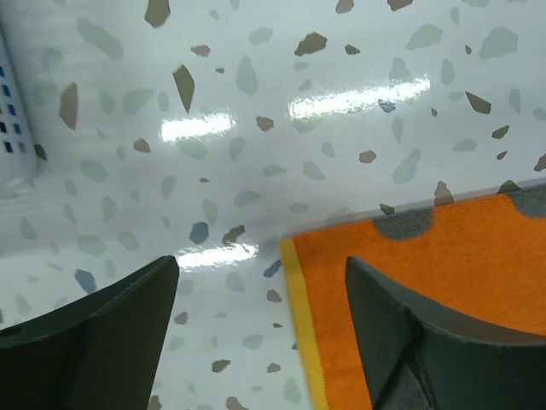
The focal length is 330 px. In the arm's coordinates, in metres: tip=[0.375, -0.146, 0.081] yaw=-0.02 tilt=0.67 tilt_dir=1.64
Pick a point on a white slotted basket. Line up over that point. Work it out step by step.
White slotted basket: pixel (18, 155)
Going straight down, the gripper lands at: (271, 227)
Error right in the picture ≈ -0.143 m
Error up in the picture ≈ 0.045 m
Picture right, in the arm's axes = (cos(yaw), sin(yaw)) = (cos(-0.02), sin(-0.02)) = (1.000, -0.020)
Picture up, in the arm's axes = (-sin(yaw), cos(yaw)) = (0.020, 1.000)
Move = error right * picture right + error up * picture up = -0.143 * (1.000, -0.020) + 0.045 * (0.020, 1.000) = (-0.142, 0.048) m
Target = tip + move = (0.375, -0.146) + (-0.142, 0.048) = (0.233, -0.098) m
Length of the move = sqrt((-0.142)^2 + 0.048^2) = 0.150 m
Lined up to begin with (within 0.02 m)? 0.150 >= 0.02, so no
